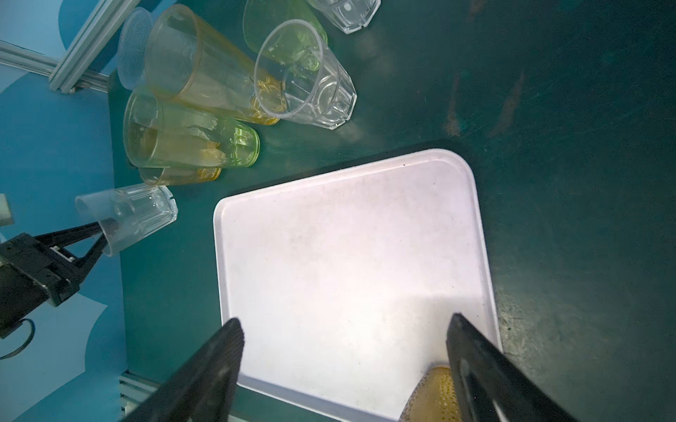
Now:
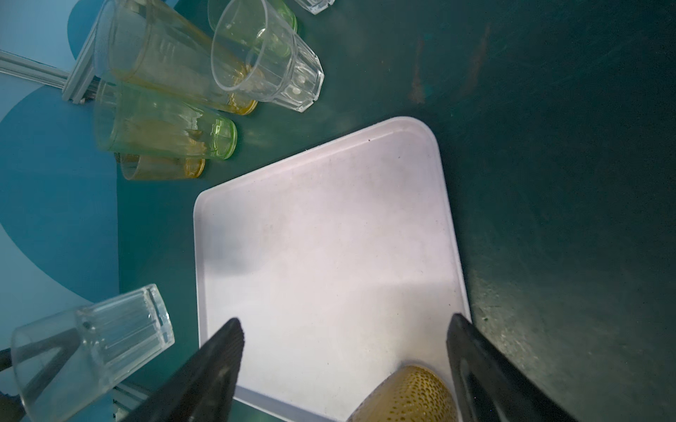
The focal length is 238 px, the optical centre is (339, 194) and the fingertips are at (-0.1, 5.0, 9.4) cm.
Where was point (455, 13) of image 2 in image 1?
[491, 56]
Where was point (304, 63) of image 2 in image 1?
[342, 87]
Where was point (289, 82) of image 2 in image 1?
[329, 105]
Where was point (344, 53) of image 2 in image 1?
[377, 77]
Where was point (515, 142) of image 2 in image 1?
[542, 181]
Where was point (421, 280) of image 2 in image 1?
[452, 294]
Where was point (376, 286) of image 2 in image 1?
[408, 296]
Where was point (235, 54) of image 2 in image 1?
[273, 74]
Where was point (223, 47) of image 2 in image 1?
[262, 67]
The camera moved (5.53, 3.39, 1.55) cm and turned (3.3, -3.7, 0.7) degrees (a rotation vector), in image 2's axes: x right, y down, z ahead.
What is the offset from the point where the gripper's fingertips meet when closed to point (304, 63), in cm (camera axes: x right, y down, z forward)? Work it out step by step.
Match in image 1: (342, 87)
Lens distortion: small
With the camera's turn undone = (342, 87) rotated by (-3.3, 3.7, -0.7) degrees = (356, 103)
Parallax in x = 356 - 304 = 52 px
Pixels from centre = 356 - 339 = 17 px
Depth = (focal length * move right - pixels from centre * move ahead) / parallax = (238 * 5.53 - 17 * 1.55) / 52 = (1316.14 - 26.35) / 52 = 1289.79 / 52 = 24.8 cm
Right of the camera ≈ -3.7 cm
Down from the camera ≈ -12.7 cm
From the fingertips = (right, down, depth) - fingertips = (-3.7, -12.7, 24.8) - (-0.1, 5.0, 9.4) = (-3.6, -17.7, 15.4) cm
Between the fingers? no
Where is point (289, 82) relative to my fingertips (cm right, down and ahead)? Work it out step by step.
Match in image 1: (329, 105)
Lens distortion: small
With the camera's turn undone = (329, 105) rotated by (-3.3, 3.7, -0.7) degrees = (343, 120)
Parallax in x = 343 - 289 = 54 px
Pixels from centre = 343 - 339 = 4 px
Depth = (focal length * move right - pixels from centre * move ahead) / parallax = (238 * 5.53 - 4 * 1.55) / 54 = (1316.14 - 6.2) / 54 = 1309.94 / 54 = 24.3 cm
Right of the camera ≈ -5.1 cm
Down from the camera ≈ -10.7 cm
From the fingertips = (right, down, depth) - fingertips = (-5.1, -10.7, 24.3) - (-0.1, 5.0, 9.4) = (-5.0, -15.7, 14.9) cm
Between the fingers? no
